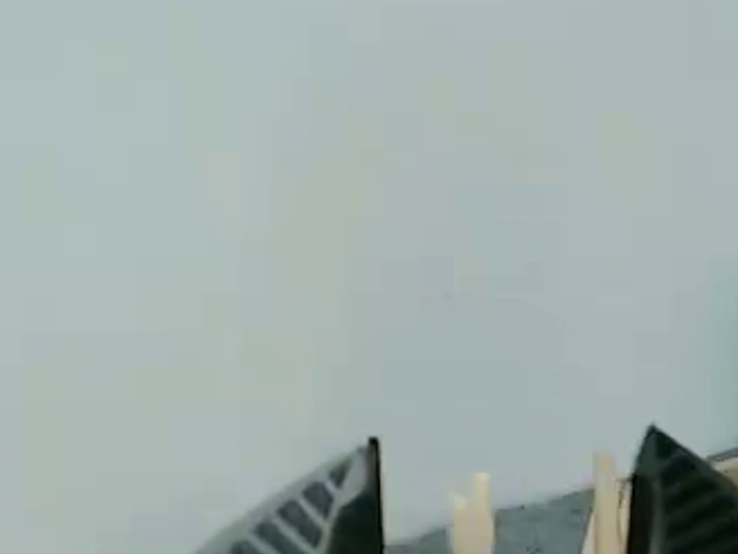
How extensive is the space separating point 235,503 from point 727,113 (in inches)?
12.18

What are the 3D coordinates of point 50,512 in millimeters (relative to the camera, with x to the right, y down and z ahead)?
(-127, 94, 425)

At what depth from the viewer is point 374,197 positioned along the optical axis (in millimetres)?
441

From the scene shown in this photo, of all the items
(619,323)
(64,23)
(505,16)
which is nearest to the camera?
(64,23)

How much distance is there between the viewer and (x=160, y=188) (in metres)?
0.404

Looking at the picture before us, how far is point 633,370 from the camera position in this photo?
21.08 inches

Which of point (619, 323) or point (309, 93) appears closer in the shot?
point (309, 93)

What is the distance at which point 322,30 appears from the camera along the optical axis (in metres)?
0.410

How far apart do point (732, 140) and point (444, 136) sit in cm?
17.2

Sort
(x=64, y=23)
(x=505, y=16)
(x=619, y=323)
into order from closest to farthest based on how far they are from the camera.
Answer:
1. (x=64, y=23)
2. (x=505, y=16)
3. (x=619, y=323)

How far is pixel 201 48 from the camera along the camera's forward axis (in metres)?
0.394

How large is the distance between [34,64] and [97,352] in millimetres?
112

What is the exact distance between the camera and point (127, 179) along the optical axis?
39.8cm

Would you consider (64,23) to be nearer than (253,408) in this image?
Yes

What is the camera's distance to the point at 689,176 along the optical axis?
20.14 inches

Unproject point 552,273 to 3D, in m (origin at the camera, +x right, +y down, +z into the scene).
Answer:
(0.090, -0.002, 0.493)

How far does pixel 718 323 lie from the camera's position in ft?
1.811

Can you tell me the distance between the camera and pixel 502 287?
0.483 metres

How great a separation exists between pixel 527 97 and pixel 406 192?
0.072 meters

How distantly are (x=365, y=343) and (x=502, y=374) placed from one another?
0.080 meters

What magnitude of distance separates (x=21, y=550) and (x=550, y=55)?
305 millimetres

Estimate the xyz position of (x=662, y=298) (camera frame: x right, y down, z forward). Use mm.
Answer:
(156, 11, 528)

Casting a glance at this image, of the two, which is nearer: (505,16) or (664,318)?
(505,16)
